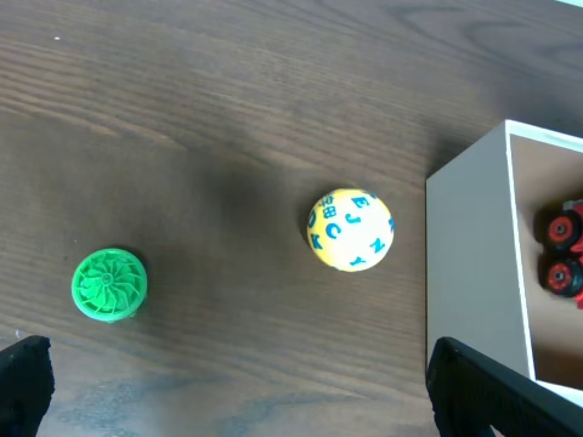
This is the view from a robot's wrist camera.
Which side of the jaws is the yellow ball on in the picture, left or right?
Answer: Right
how far and which way, in camera directions (left/right, up/down, forward/back), is the yellow ball near (x=349, y=220) from the green round toy near (x=108, y=285)? I need it in mm.
Answer: Right 171 millimetres, up 46 millimetres, forward 7 millimetres
